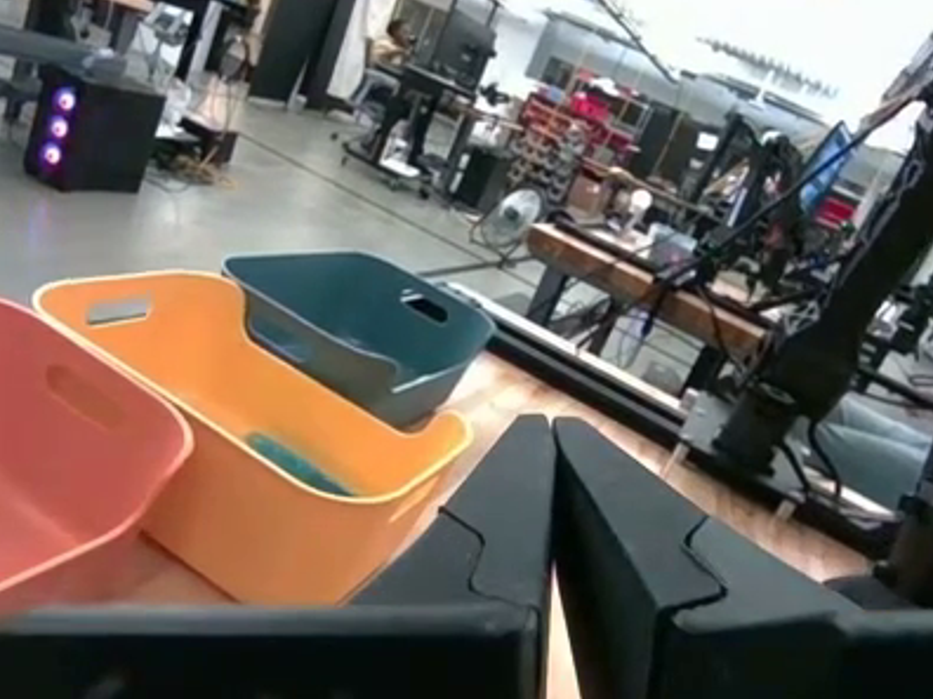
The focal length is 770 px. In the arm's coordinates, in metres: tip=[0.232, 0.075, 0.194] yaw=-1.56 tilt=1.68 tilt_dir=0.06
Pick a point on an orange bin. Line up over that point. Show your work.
Orange bin: at (288, 542)
Spot straight below the gripper: below the picture
Offset right in the picture ≈ -0.040 m
Offset up in the picture ≈ 0.181 m
Picture right, in the arm's axes = (cos(yaw), sin(yaw)) = (cos(-1.56), sin(-1.56)) = (0.011, -1.000)
Picture up, in the arm's axes = (-sin(yaw), cos(yaw)) = (1.000, 0.011)
Move = offset right · picture right + offset up · picture up = -0.040 · (0.011, -1.000) + 0.181 · (1.000, 0.011) = (0.181, 0.042) m
New position = tip + move = (0.232, 0.075) + (0.181, 0.042) = (0.413, 0.117) m
Distance to move = √(0.181² + 0.042²) = 0.186 m
Lined up before the move (within 0.02 m)? 0.186 ≥ 0.02, so no
